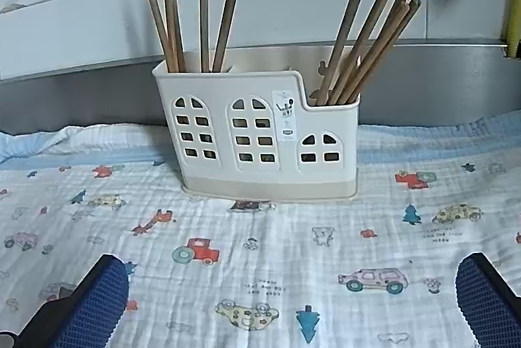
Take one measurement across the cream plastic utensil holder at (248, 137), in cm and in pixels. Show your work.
Real size: about 18.7 cm
Edges: (168, 123), (356, 123)
Apparent size = 356 - 168 = 188 px
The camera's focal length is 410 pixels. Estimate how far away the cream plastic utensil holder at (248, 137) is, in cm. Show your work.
Depth = focal length * real size / apparent size = 410 * 18.7 / 188 = 40.8 cm
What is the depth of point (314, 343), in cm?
26.9
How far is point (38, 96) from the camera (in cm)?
53.5
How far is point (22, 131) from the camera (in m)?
0.566
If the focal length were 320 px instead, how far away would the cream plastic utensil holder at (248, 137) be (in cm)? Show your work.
Depth = focal length * real size / apparent size = 320 * 18.7 / 188 = 31.8 cm
